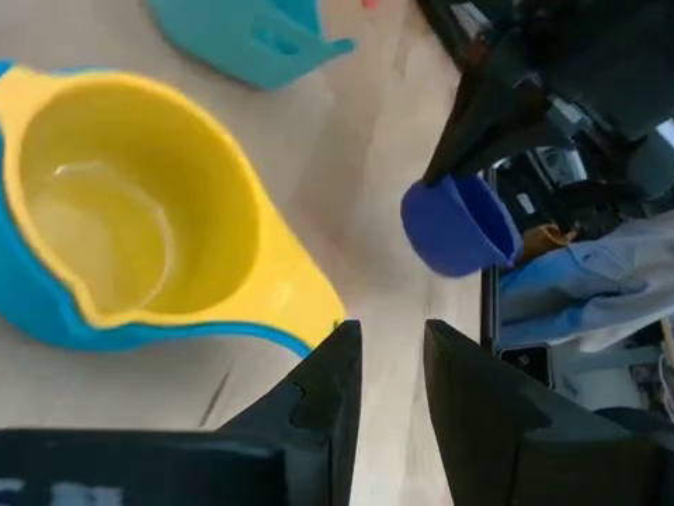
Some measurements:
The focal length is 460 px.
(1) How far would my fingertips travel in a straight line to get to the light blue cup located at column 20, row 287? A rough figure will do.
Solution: 101 mm
